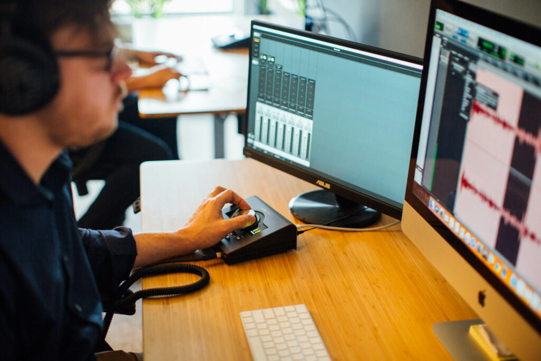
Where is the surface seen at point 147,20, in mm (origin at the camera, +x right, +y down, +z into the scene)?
(-753, -977, 3078)

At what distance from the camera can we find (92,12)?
663 millimetres

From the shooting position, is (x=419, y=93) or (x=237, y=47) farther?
(x=237, y=47)

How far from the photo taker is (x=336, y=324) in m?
0.90

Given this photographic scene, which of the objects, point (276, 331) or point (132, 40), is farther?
point (132, 40)

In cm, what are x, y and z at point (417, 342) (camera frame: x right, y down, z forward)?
(25, 28, 86)

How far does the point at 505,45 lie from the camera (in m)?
0.66

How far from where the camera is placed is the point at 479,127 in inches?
28.5

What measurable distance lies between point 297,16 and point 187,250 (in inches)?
93.2

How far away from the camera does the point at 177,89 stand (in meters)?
2.10

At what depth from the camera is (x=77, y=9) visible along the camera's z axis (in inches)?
25.4

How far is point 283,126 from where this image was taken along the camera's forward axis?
1.24 metres

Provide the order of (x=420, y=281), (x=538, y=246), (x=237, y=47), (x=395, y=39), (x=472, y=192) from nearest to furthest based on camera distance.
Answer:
(x=538, y=246), (x=472, y=192), (x=420, y=281), (x=395, y=39), (x=237, y=47)

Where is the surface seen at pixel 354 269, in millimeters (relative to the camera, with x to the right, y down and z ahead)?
(174, 185, 1042)

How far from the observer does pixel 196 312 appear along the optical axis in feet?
3.00

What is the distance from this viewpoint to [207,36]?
2.79m

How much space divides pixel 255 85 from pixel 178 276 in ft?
1.72

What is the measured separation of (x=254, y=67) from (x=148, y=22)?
6.64 feet

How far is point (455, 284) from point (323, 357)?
0.80ft

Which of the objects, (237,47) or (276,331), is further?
(237,47)

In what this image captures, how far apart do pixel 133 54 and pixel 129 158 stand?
559mm

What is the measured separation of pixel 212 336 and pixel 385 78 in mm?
611

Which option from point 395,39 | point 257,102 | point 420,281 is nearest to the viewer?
point 420,281
